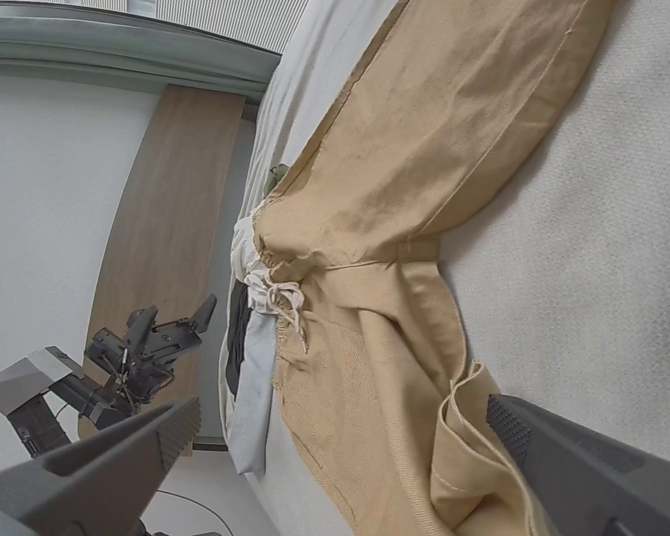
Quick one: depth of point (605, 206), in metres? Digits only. 0.093
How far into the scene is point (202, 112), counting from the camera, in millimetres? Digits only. 1202
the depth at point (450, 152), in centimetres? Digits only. 14.7
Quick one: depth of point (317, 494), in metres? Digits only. 0.282
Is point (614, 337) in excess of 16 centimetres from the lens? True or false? False.
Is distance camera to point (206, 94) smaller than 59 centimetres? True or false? False.
